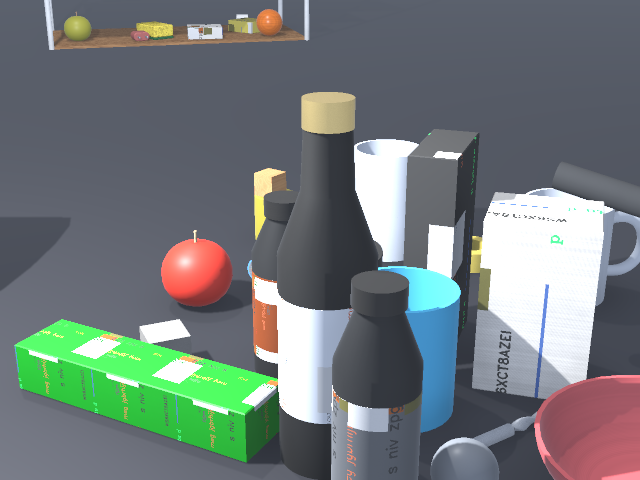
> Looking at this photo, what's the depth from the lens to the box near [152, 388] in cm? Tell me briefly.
58.5 centimeters or so.
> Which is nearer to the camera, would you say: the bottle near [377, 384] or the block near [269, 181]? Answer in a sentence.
That would be the bottle.
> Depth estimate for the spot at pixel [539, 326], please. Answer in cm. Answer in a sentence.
I'd say 62.1 centimeters.
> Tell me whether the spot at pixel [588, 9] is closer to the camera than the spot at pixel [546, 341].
No
